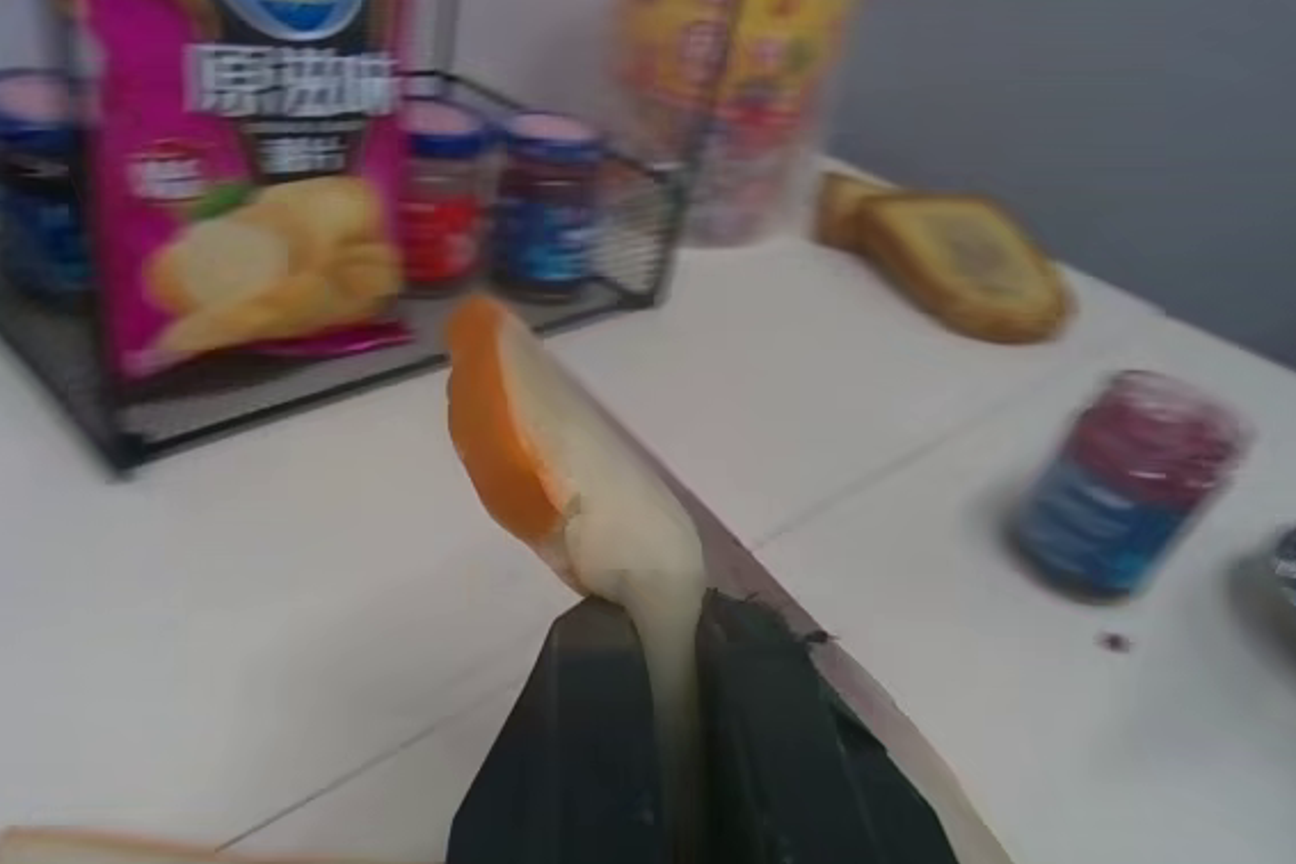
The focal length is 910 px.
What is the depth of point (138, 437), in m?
0.325
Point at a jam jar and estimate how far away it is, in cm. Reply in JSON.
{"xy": [552, 149], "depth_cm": 43.5}
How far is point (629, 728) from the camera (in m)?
0.070
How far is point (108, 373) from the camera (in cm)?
30.4
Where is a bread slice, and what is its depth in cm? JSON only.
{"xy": [958, 257], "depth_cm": 58.7}
